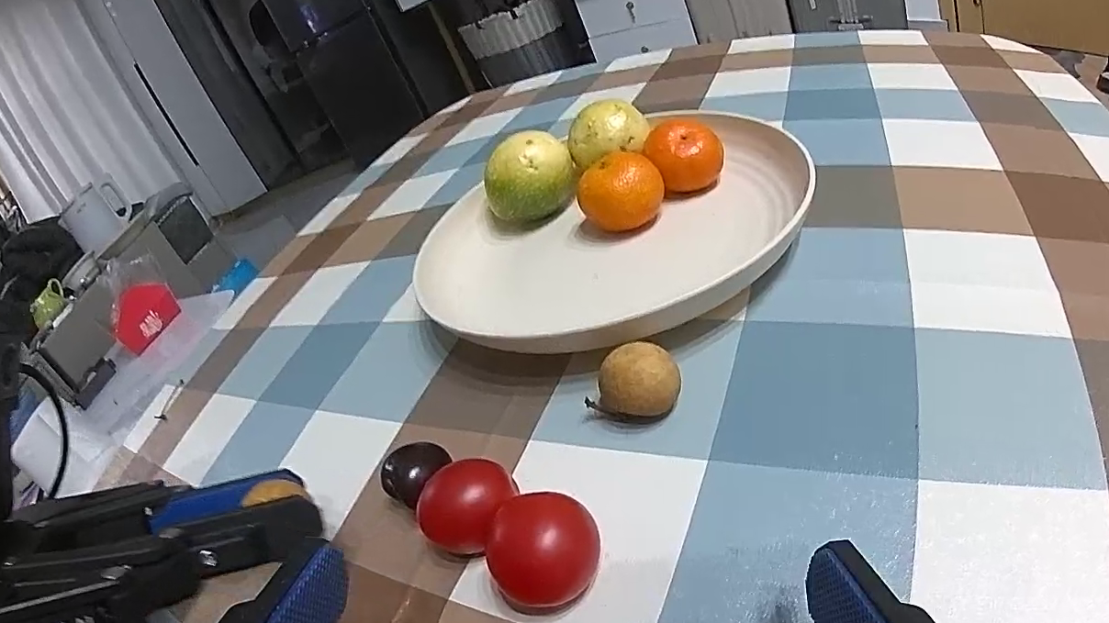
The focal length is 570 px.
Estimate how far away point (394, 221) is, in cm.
44.4
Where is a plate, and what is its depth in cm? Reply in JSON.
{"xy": [552, 287], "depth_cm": 28.4}
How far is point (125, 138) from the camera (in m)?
2.594
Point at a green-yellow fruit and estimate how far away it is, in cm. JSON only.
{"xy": [613, 125], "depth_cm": 30.1}
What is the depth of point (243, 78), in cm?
276.0
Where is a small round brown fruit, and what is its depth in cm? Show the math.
Position in the image: (639, 378)
Edge pixels: (600, 368), (676, 399)
Size in the image = sqrt((676 - 600)**2 + (399 - 368)**2) = 82 px
Real size ~ 2.9 cm
Depth = focal length * real size / size in the image = 570 * 2.9 / 82 = 20.2 cm
